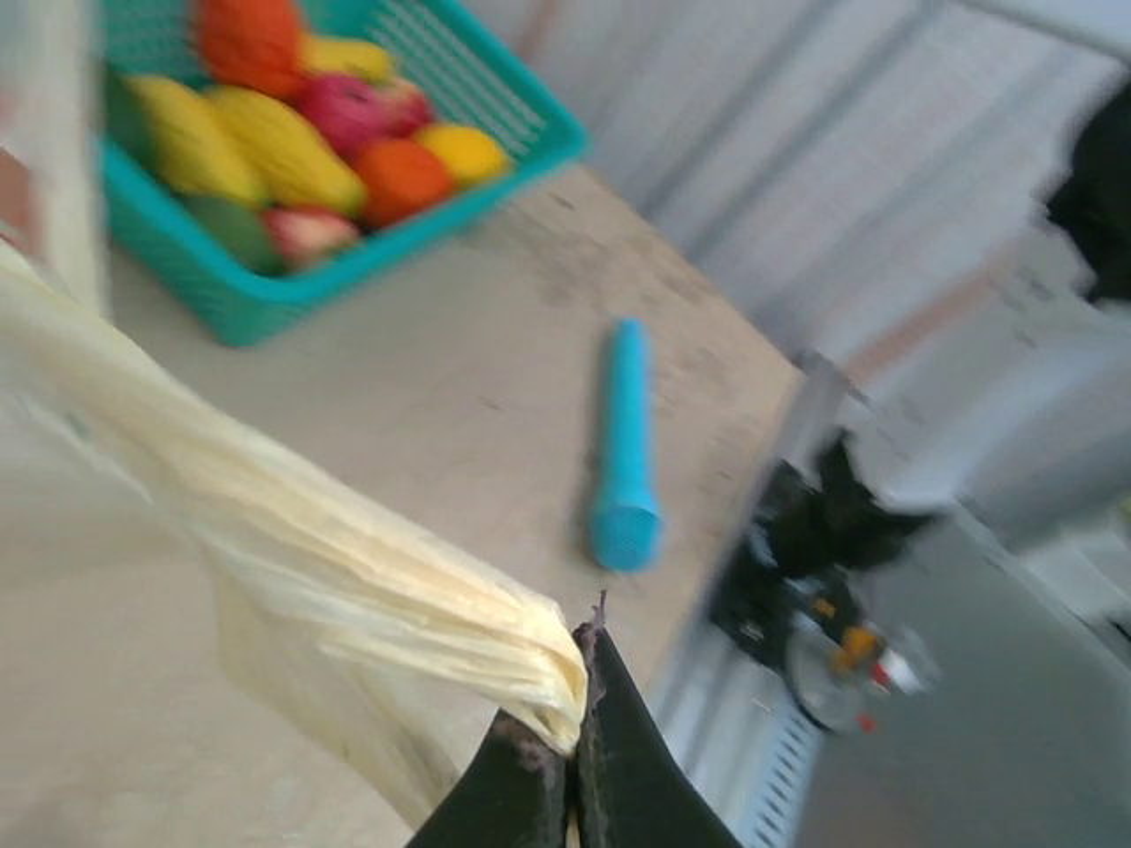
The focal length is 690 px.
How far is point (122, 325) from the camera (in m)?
0.391
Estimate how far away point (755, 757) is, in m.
0.466
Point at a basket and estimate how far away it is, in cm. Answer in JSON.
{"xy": [472, 78], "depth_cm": 57.8}
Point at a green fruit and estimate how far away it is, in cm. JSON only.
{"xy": [230, 221], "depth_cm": 39.3}
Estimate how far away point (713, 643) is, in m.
0.496
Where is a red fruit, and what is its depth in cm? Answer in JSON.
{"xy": [308, 234], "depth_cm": 42.7}
